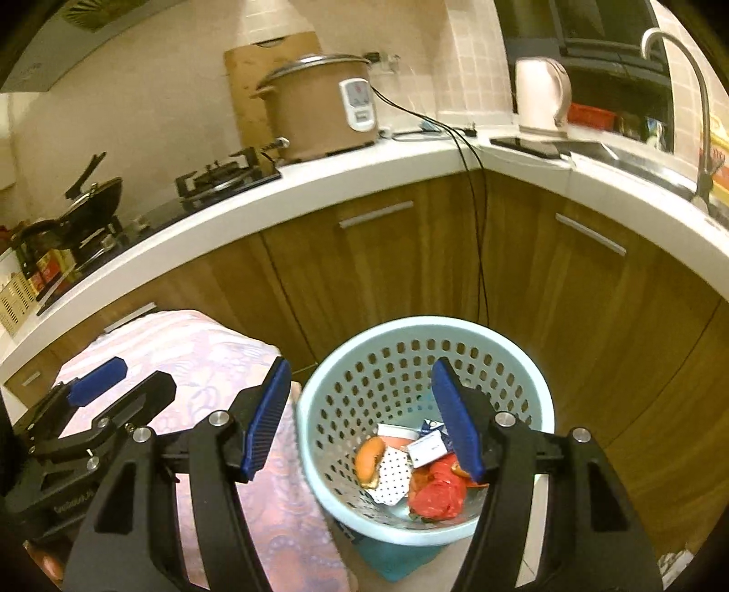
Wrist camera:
(1) Using depth, how far is the white counter near (319, 182) from the orange peel near (370, 461)? (in centimetres)
Solution: 42 cm
(2) Compute the norm of the vector from the red wrapper near (435, 494) to the white dotted paper near (392, 476). (in centimetres)
Solution: 9 cm
(3) For this photo, is the rice cooker near (324, 109) or the small white carton near (428, 449) closer to the camera?
Solution: the small white carton
(4) Farther one, the red wrapper near (435, 494) or the orange peel near (370, 461)?
Solution: the orange peel
(5) What's the camera's distance to the white counter near (319, 182)? (in centimetres)
Solution: 41 cm
(6) Is it the case that the light blue perforated trash basket near (510, 360) lies farther from the camera than the white dotted paper near (392, 476)?
Solution: no
(7) Could you estimate how far the surface at (563, 447) is from the camera? (in centimetres)
Solution: 6 cm
